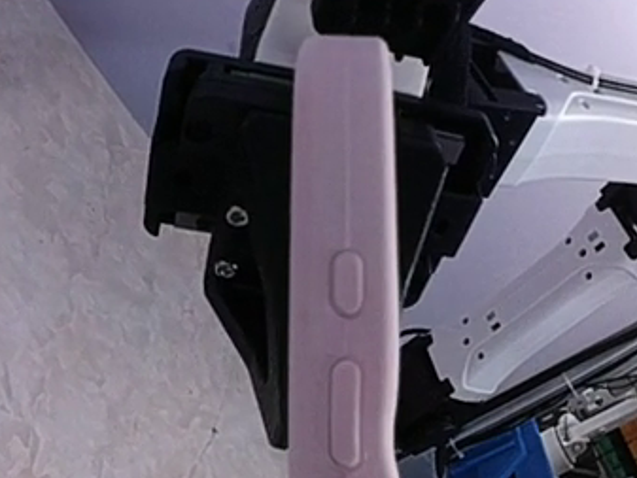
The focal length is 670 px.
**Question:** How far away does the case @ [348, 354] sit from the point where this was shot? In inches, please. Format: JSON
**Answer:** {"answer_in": 2.8}

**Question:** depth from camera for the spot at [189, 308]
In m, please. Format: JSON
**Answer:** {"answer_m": 0.544}

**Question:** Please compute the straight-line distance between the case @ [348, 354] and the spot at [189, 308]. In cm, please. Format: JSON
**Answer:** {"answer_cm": 48.8}

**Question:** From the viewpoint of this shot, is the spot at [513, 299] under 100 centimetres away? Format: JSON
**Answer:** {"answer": true}

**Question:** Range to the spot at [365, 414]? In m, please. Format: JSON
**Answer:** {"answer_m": 0.068}

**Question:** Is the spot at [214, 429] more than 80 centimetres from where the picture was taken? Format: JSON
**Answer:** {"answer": false}

